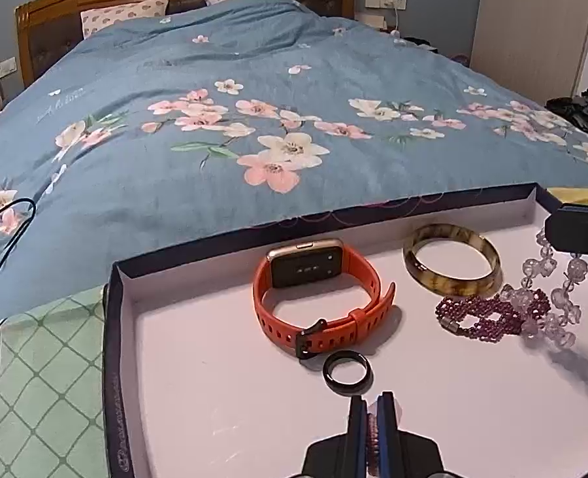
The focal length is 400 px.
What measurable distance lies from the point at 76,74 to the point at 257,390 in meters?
1.495

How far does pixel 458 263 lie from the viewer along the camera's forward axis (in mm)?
239

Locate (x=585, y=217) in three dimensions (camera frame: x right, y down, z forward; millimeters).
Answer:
(118, -14, 134)

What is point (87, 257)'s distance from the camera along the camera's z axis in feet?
1.198

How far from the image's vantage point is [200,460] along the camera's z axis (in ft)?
0.487

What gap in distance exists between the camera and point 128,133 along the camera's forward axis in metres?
0.549

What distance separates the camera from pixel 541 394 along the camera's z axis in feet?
0.521

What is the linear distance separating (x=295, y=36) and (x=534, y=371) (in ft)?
5.202

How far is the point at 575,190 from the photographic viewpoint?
306mm

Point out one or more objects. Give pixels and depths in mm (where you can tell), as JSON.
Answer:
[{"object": "black ring", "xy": [344, 371]}, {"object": "clear lilac bead bracelet", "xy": [549, 289]}, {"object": "brown bangle", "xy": [452, 269]}, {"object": "orange smartwatch", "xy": [321, 299], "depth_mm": 218}, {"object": "shallow white-lined box tray", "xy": [206, 405], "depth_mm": 170}, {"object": "purple bead bracelet", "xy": [485, 320]}]

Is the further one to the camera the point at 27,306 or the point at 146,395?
the point at 27,306

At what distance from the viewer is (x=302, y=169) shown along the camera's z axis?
47.6cm

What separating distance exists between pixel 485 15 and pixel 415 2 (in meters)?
0.469

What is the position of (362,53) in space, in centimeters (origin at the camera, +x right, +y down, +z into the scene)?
(19.4, -60.8, 120.2)

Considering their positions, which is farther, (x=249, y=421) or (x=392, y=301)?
(x=392, y=301)

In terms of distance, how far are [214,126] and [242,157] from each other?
11.3cm

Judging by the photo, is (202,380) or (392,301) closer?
(202,380)

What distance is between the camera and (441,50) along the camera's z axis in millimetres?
2301
